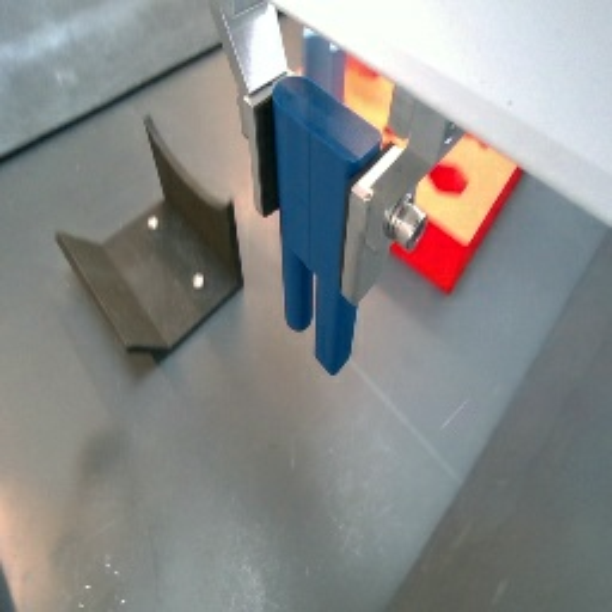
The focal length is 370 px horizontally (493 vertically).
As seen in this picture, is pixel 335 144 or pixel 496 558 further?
pixel 496 558

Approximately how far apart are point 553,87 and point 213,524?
24.8cm

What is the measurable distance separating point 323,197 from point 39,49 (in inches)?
18.69

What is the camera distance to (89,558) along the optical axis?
0.768ft

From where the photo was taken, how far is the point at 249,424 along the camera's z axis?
0.902 ft

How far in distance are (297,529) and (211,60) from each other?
474 mm

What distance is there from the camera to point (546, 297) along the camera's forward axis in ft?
1.081

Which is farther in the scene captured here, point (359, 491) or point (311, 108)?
point (359, 491)

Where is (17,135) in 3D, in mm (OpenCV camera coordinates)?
(-315, -144, 415)

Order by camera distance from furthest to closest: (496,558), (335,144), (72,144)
(72,144)
(496,558)
(335,144)

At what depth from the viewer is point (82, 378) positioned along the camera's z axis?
0.957ft

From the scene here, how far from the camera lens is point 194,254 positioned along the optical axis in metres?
0.342

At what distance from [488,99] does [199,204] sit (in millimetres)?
273

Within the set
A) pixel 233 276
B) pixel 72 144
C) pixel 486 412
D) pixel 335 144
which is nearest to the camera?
pixel 335 144

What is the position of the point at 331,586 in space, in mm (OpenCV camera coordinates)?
(20, 129, 227)

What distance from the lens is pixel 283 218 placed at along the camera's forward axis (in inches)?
5.83

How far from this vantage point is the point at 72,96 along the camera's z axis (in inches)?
17.36

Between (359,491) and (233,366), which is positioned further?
(233,366)

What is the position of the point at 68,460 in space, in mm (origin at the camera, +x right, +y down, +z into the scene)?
(-164, 82, 262)

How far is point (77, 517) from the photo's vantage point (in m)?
0.245

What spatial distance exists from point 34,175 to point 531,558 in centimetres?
50.4

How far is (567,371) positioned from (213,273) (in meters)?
0.282

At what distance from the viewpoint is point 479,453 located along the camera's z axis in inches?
10.45
